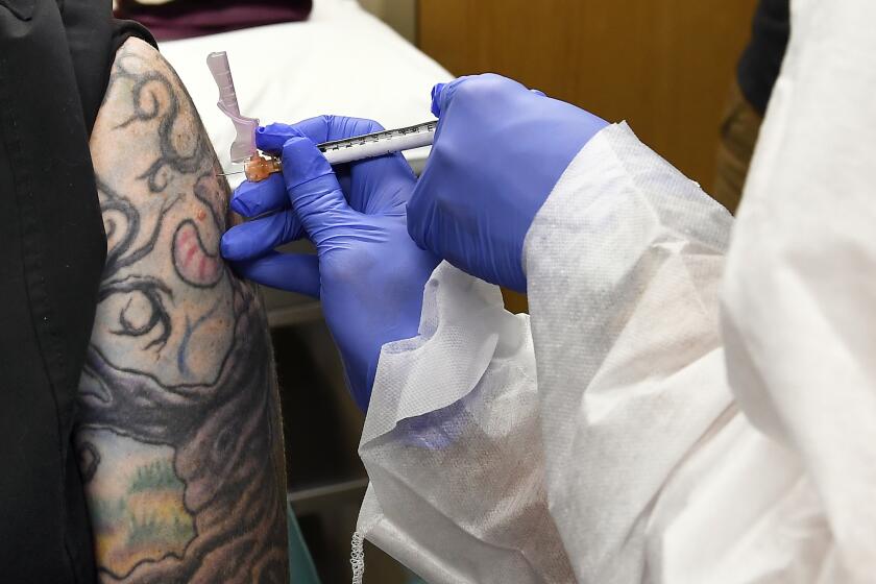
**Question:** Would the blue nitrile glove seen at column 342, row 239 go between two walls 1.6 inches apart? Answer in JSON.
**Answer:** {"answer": false}

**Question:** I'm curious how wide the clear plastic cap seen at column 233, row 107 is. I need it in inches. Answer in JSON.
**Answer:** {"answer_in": 0.3}

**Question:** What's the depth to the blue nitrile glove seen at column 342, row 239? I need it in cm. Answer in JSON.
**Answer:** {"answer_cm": 62.8}

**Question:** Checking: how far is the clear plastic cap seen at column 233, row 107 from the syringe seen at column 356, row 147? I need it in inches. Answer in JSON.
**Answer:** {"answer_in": 2.5}

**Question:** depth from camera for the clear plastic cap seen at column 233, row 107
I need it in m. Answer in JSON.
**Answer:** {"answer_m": 0.630}

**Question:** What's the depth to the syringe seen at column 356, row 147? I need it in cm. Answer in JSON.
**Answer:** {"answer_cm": 65.0}

